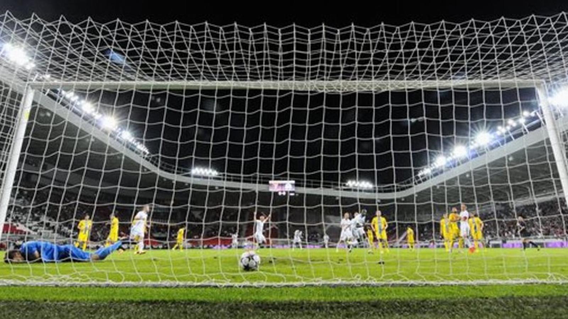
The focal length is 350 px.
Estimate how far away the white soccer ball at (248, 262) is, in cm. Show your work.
Edges: (239, 261), (260, 261)
Actual span ~ 31.0 cm
Span in the image = 260 - 239 = 21 px
Depth = focal length * actual span / span in the image = 350 * 31.0 / 21 = 516.7 cm
